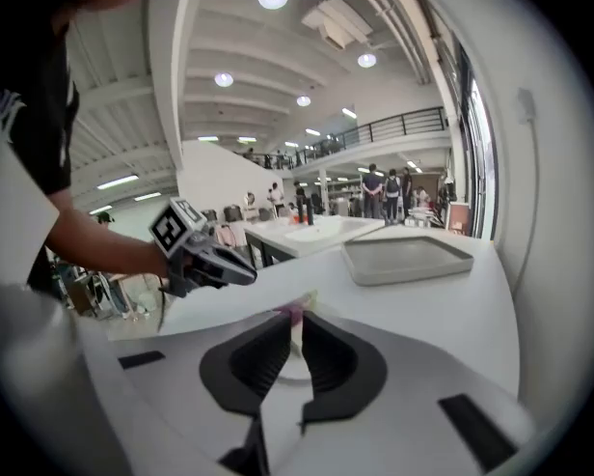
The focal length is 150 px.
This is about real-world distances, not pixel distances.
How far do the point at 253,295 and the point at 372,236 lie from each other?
657 mm

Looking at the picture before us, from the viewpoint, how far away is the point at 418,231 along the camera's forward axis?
700 mm

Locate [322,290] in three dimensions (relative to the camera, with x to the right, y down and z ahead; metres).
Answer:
(0.063, 0.128, 0.343)

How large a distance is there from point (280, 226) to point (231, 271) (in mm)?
919

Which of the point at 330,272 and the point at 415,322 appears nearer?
the point at 415,322

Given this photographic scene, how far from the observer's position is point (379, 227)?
87.2 centimetres

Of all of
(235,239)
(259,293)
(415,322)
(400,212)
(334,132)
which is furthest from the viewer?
(334,132)

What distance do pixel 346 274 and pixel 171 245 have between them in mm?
400

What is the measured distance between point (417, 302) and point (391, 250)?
0.898ft

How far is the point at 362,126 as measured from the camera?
4224 mm

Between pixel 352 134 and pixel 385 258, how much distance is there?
6.13 m

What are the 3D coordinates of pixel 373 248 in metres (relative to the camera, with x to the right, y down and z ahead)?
(0.292, 0.039, 0.517)

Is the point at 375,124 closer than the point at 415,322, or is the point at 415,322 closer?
the point at 415,322

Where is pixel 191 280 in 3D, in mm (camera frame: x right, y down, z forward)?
(-161, 64, 188)

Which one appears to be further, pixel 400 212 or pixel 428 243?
pixel 400 212

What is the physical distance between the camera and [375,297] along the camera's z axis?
0.28 m

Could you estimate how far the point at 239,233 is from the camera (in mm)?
2409

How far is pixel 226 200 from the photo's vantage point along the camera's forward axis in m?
4.46

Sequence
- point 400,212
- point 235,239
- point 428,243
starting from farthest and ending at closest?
point 400,212 > point 235,239 > point 428,243

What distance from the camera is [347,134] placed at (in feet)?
15.78

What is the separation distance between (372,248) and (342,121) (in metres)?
6.21

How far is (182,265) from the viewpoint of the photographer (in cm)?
17.4

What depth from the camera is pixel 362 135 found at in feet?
14.57
